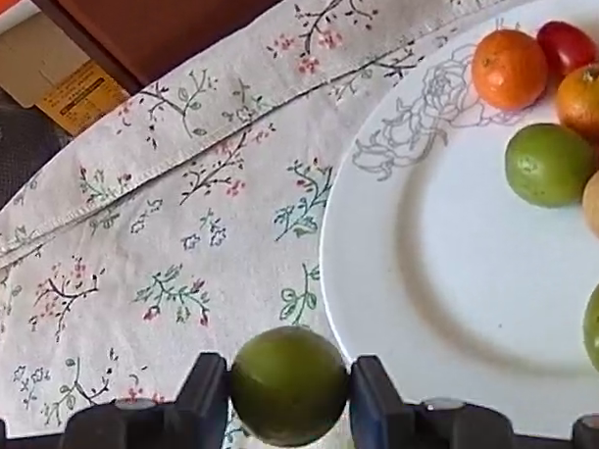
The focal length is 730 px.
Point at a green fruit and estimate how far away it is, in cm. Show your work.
Position in the image: (288, 387)
Opposite edges: (289, 325), (289, 447)
Apparent size = 447 - 325 = 122 px
Physical size ≈ 2.4 cm
Distance = focal length × physical size / apparent size = 730 × 2.4 / 122 = 14.4 cm
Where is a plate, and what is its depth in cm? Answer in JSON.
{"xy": [451, 326], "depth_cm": 24.3}
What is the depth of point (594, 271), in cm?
22.7
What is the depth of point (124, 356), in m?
0.34
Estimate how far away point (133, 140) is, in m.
0.41
